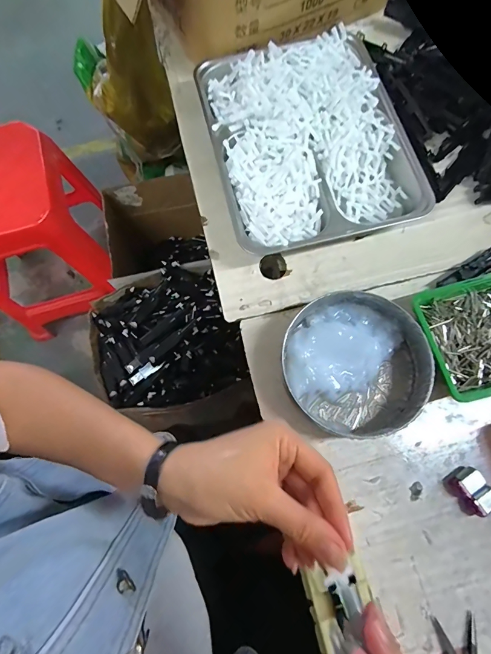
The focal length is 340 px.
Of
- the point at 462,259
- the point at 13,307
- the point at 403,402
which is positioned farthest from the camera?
the point at 13,307

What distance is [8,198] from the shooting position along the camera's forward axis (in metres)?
0.743

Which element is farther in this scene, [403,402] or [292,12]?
[292,12]

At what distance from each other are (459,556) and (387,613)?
0.084 metres

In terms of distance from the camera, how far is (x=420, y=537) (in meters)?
0.320

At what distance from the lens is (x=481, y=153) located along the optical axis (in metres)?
0.417

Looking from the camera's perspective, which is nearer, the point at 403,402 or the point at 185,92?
the point at 403,402

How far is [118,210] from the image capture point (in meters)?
0.870

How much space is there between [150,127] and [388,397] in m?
0.626

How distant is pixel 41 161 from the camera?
0.763 m

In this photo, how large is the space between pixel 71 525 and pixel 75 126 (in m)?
1.691

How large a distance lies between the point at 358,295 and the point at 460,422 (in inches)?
6.47

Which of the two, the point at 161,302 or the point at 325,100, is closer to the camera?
the point at 325,100

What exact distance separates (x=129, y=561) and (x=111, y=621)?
56 mm

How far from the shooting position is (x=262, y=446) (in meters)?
0.230

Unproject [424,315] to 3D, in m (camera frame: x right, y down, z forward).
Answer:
(0.178, -0.012, 0.341)

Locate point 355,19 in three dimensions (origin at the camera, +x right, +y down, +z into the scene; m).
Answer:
(0.162, -0.450, 0.502)

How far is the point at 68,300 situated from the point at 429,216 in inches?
36.09

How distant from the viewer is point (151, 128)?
64.9 cm

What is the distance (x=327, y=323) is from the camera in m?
0.363

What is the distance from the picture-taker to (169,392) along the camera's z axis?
67.5 cm

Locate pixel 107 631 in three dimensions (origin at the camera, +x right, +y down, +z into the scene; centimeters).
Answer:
(-8.1, 17.9, 20.1)

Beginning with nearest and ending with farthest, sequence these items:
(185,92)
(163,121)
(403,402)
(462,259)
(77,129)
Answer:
(403,402), (462,259), (185,92), (163,121), (77,129)
